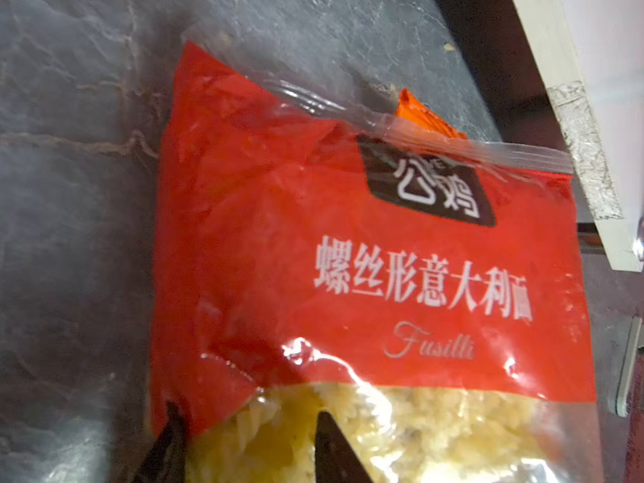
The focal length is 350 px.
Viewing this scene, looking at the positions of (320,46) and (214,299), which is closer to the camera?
(214,299)

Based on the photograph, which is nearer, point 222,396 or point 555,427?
point 222,396

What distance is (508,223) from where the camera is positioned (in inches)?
5.19

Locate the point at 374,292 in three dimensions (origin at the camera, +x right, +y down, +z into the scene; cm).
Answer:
(1.3, 1.3, 10.2)

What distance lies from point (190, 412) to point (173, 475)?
13 millimetres

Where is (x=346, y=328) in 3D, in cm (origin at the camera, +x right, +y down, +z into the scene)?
(0.6, 2.1, 9.6)

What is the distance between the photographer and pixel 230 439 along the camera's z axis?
8.4cm

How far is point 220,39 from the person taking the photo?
0.413ft

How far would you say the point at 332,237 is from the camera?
0.318 feet

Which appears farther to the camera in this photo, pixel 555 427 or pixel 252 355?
pixel 555 427

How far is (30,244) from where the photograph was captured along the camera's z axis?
85 millimetres

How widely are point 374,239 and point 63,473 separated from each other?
11.3 cm

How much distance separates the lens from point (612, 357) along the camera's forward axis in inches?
22.77

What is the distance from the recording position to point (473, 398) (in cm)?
11.8

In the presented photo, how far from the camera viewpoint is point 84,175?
9.4cm

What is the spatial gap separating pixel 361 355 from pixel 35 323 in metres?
0.092

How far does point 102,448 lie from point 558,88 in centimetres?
26.1

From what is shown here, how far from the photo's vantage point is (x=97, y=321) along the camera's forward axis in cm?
9.8

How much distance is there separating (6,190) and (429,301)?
0.123 m

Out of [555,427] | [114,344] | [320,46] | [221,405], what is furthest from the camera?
[320,46]

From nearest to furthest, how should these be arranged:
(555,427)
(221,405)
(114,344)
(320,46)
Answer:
1. (221,405)
2. (114,344)
3. (555,427)
4. (320,46)

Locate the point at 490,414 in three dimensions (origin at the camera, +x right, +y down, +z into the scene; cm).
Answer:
(5.0, 5.0, 12.1)

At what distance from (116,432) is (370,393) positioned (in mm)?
81
